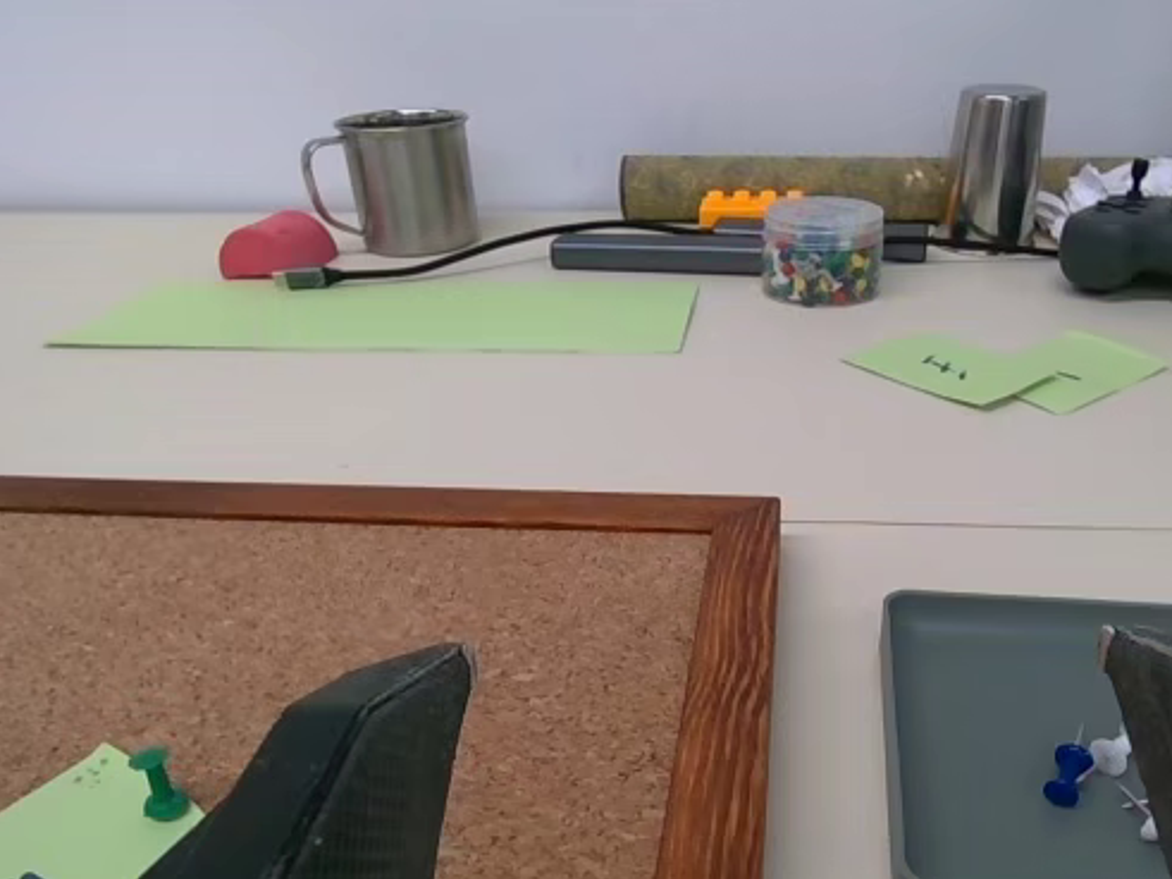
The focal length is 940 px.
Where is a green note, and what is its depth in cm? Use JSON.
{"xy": [559, 316], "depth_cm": 45.5}
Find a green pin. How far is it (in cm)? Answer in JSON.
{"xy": [168, 806], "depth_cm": 17.4}
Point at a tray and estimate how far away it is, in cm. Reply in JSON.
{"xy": [994, 681], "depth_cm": 21.7}
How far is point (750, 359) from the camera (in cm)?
40.7
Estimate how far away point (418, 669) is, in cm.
8.5
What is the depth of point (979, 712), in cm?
20.8
